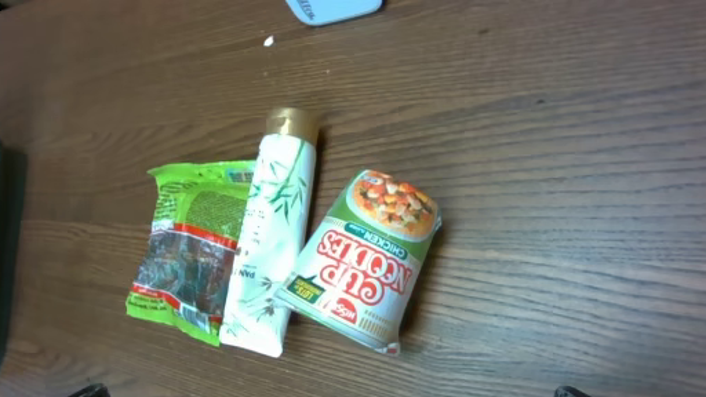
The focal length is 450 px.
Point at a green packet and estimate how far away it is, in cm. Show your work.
Location: (181, 284)
Endpoints: (170, 324), (202, 164)
Apparent size = √((202 - 170)² + (324 - 164)²) = 163 px
True size ≈ 16.0 cm
Distance = focal length × true size / apparent size = 450 × 16.0 / 163 = 44.2 cm
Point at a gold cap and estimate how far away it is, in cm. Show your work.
Location: (291, 121)
Endpoints: (267, 117), (318, 129)
Apparent size = √((318 - 267)² + (129 - 117)²) = 52 px
True size ≈ 4.5 cm
Distance = focal length × true size / apparent size = 450 × 4.5 / 52 = 38.9 cm
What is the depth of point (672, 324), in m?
0.268
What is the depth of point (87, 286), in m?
0.540
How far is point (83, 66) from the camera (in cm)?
63.9
